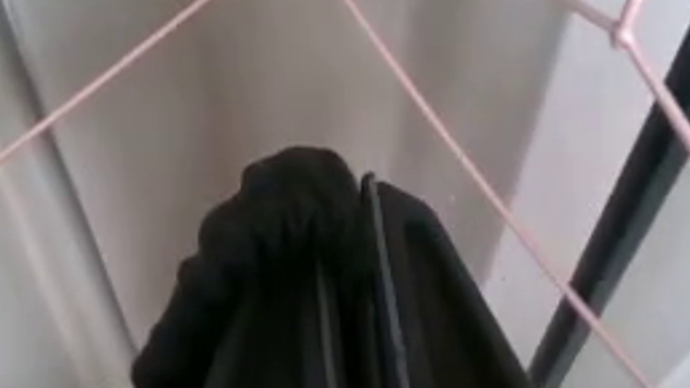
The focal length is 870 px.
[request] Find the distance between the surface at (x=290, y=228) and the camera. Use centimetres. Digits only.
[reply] 11.9
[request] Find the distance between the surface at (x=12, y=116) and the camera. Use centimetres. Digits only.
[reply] 67.3
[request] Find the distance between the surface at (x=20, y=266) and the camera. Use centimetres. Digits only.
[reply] 97.1
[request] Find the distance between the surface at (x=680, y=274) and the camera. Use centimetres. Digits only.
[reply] 80.7
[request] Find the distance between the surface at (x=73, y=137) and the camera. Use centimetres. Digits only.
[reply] 69.7
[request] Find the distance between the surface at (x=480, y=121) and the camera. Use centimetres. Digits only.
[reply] 67.9
